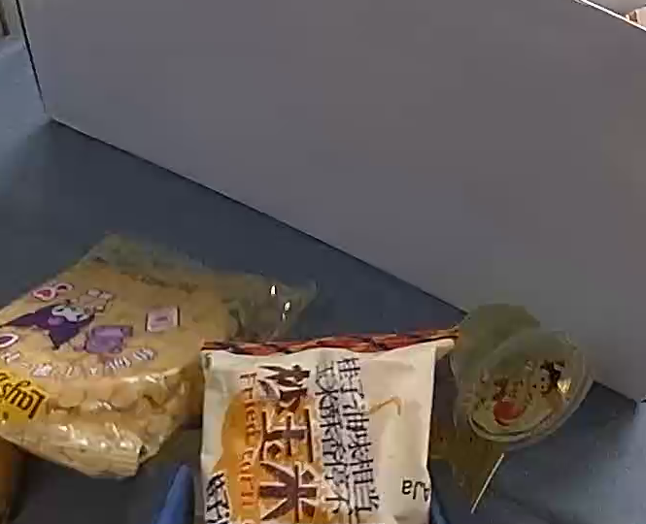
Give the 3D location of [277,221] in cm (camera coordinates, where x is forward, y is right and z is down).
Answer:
(22.9, -1.7, -1.6)

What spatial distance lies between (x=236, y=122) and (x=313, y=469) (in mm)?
134

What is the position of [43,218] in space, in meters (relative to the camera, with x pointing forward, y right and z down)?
(0.223, -0.112, -0.019)

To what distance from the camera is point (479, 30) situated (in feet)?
0.446

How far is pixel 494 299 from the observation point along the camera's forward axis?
19.5cm

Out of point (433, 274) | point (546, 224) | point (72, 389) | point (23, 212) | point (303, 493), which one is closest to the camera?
point (303, 493)

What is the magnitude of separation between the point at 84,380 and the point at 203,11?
0.118m

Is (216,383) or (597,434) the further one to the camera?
(597,434)

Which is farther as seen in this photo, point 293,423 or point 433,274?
point 433,274

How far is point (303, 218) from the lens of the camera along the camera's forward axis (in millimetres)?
220

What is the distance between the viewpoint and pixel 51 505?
5.98 inches

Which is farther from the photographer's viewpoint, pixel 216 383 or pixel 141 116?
pixel 141 116

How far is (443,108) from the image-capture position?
0.157 meters

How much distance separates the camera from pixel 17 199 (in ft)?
0.750

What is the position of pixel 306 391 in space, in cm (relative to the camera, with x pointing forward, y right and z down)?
(11.4, -0.3, 2.5)

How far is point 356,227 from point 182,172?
7.9 centimetres

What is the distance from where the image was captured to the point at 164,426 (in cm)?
12.7

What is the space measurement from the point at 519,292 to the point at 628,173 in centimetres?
6.0

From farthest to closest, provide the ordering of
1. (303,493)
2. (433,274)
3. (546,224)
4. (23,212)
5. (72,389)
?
(23,212), (433,274), (546,224), (72,389), (303,493)

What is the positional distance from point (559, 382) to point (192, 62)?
156mm

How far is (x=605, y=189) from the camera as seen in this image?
0.145 meters

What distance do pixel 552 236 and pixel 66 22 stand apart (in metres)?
0.193

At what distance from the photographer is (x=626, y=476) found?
0.172 m
